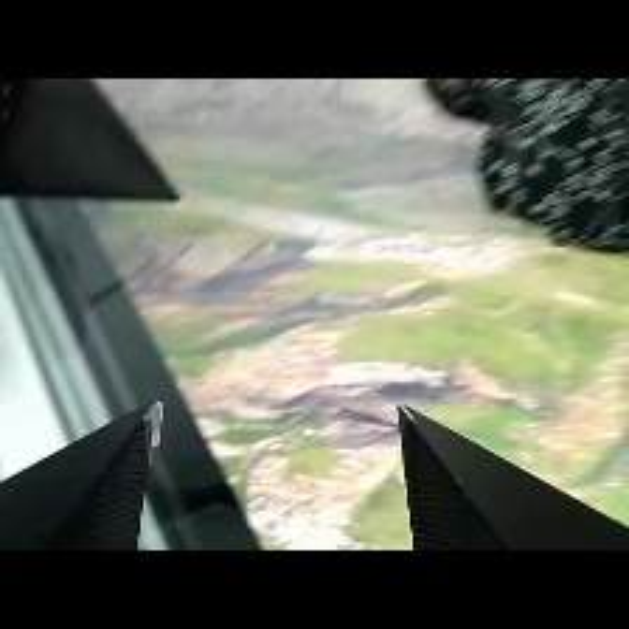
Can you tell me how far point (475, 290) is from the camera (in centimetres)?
51.9

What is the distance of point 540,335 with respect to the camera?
487 millimetres

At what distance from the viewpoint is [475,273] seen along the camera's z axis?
1.725ft

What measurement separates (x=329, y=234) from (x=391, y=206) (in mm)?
61

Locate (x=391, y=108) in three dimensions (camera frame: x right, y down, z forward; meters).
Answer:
(0.119, -0.241, 0.643)

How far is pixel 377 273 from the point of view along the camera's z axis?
54.8cm

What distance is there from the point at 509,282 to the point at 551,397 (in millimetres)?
103

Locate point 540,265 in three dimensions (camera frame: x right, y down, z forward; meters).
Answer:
(0.213, -0.067, 0.513)

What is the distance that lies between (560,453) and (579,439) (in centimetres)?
1.7

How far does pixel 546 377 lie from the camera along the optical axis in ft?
1.544

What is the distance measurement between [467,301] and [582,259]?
0.303ft

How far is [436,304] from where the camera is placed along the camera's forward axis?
521 millimetres

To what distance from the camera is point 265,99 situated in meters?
0.699

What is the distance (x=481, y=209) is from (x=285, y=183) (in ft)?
0.621

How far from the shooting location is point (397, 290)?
1.747 ft

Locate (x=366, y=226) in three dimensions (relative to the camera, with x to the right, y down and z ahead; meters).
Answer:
(0.084, -0.110, 0.578)

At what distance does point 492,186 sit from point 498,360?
0.508ft

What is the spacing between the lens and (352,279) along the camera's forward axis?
1.806 feet
